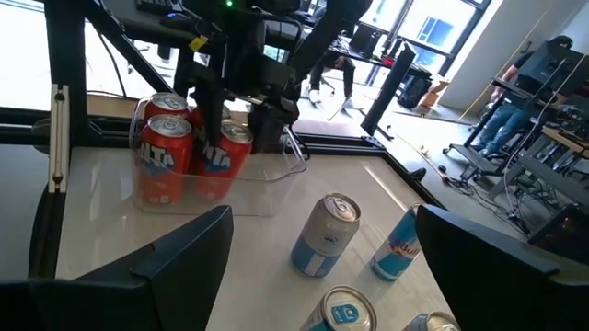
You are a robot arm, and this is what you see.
Query: What left-right shift would put the TCP in line with the silver-blue can at column 399, row 249? [inches] A rough figure will do.
Result: 6 inches right
Query: How far should I advance the hand so its fingertips are level with the silver-blue can at column 399, row 249? [inches] A rough figure will do.
Result: 11 inches
Query: Which direction along the image's vertical axis must the gripper shift to point at the silver-blue can at column 399, row 249?
Result: Down
